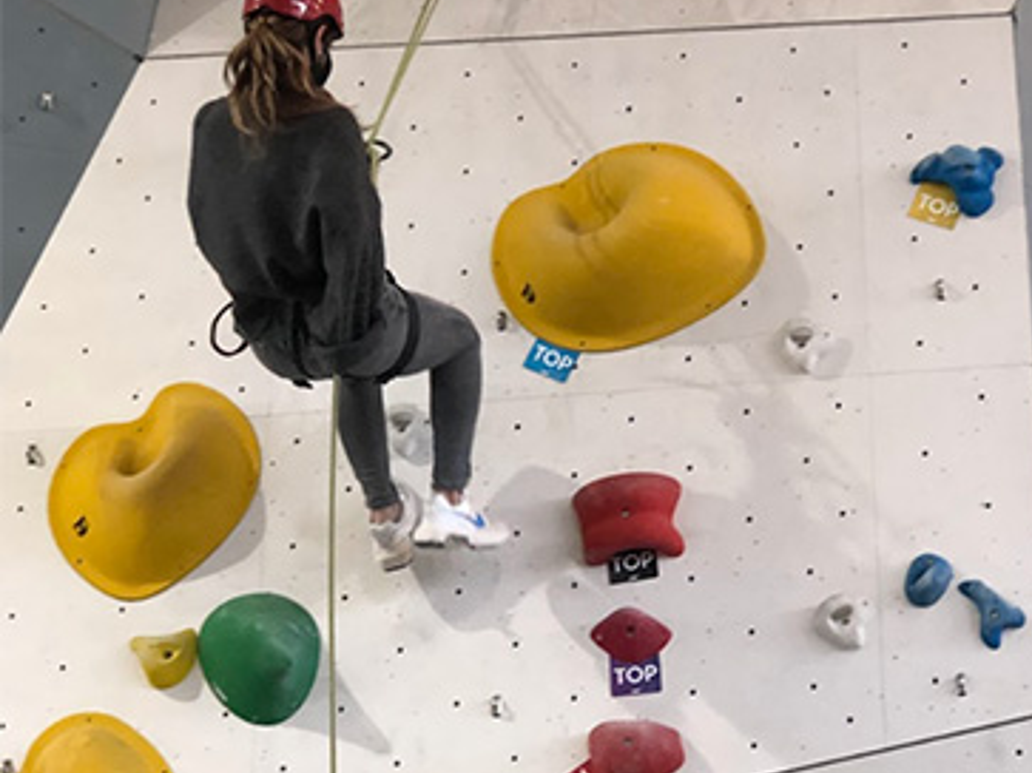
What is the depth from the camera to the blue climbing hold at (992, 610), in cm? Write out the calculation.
Edges: (962, 580), (1008, 635)
True size parallel to the image plane ≈ 12.0 cm
Size in pixels = √((1008 - 962)² + (635 - 580)²) = 72 px
Focal length ≈ 2110 px
Depth = focal length × true size / size in pixels = 2110 × 12.0 / 72 = 351.7 cm
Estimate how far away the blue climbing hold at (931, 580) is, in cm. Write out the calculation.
Edges: (928, 553), (928, 608)
True size parallel to the image plane ≈ 9.4 cm
Size in pixels = 608 - 553 = 55 px
Depth = focal length × true size / size in pixels = 2110 × 9.4 / 55 = 360.6 cm
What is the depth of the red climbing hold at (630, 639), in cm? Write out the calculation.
Edges: (589, 636), (671, 636)
True size parallel to the image plane ≈ 14.2 cm
Size in pixels = 671 - 589 = 82 px
Depth = focal length × true size / size in pixels = 2110 × 14.2 / 82 = 365.4 cm
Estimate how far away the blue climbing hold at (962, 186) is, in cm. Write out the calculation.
Edges: (909, 179), (997, 179)
True size parallel to the image plane ≈ 16.0 cm
Size in pixels = 997 - 909 = 88 px
Depth = focal length × true size / size in pixels = 2110 × 16.0 / 88 = 383.6 cm
